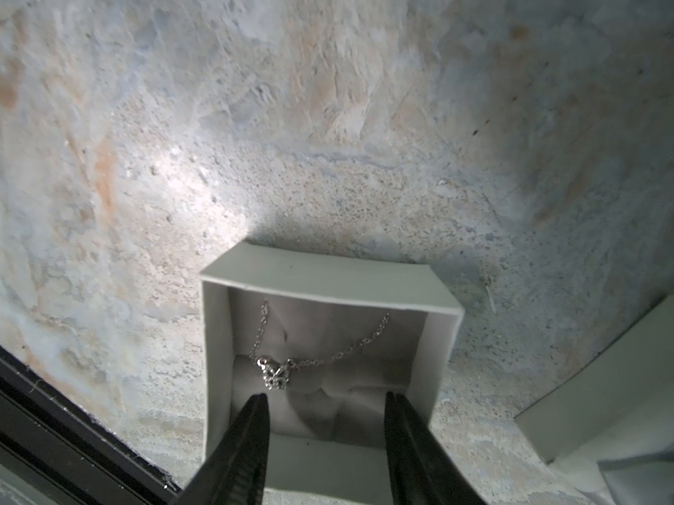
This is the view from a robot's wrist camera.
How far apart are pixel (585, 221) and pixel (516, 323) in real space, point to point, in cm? approx 4.2cm
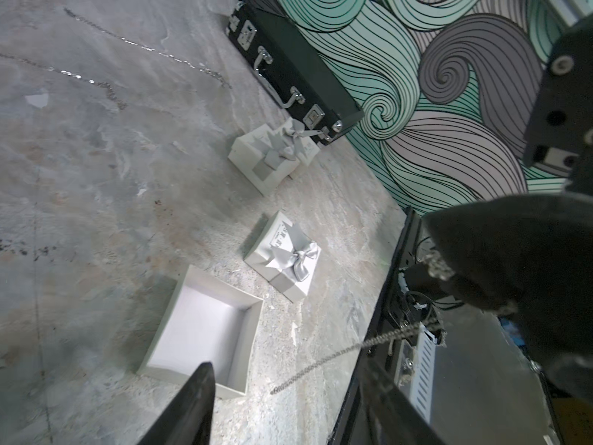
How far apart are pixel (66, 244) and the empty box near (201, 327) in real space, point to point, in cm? approx 11.7cm
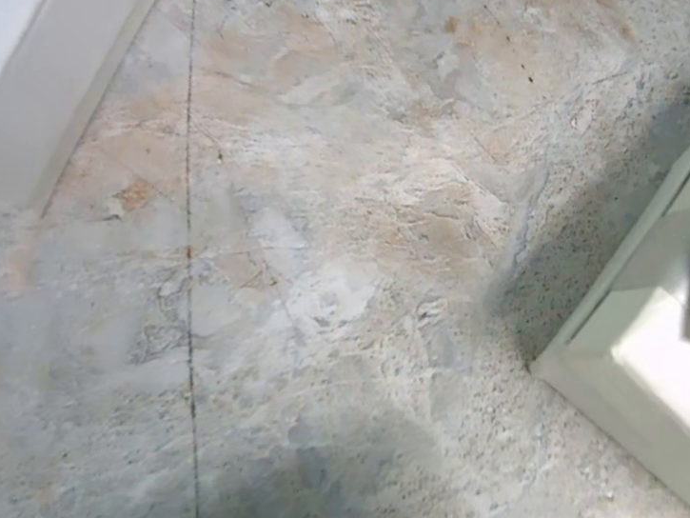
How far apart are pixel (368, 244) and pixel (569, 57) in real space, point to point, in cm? approx 7.9cm
